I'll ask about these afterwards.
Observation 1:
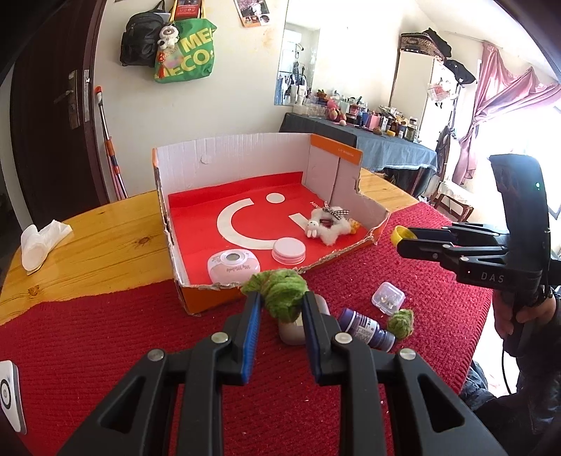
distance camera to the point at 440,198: 206 cm
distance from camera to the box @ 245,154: 33 cm
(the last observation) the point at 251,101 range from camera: 116 cm
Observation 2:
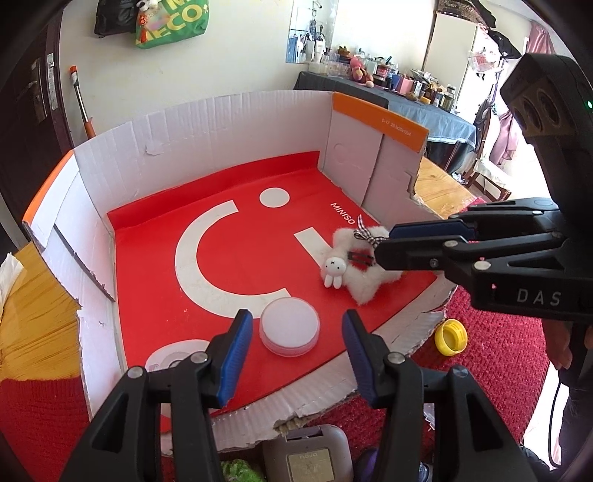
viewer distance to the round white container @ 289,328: 13 cm
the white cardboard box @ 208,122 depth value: 17 cm
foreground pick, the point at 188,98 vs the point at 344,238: the point at 344,238
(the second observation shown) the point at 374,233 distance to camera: 17 cm
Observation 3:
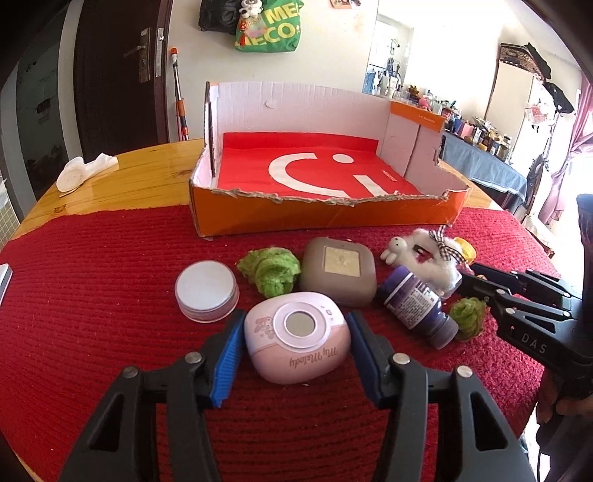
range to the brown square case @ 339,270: 13 cm
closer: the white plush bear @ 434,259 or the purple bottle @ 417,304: the purple bottle
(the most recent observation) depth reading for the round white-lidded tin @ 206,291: 12 cm
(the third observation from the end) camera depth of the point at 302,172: 40 cm
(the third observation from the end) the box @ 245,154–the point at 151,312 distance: 27 cm
